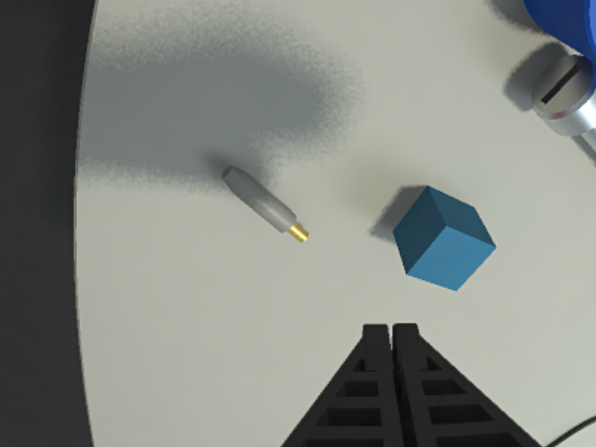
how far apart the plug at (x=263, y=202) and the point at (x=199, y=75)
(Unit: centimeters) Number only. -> 5.4
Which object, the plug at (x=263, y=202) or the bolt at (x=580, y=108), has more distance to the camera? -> plug
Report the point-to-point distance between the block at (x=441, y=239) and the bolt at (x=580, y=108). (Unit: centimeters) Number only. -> 7.1
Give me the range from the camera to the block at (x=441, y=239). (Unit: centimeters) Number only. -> 16.7
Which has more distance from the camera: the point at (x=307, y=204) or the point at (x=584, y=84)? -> point at (x=307, y=204)
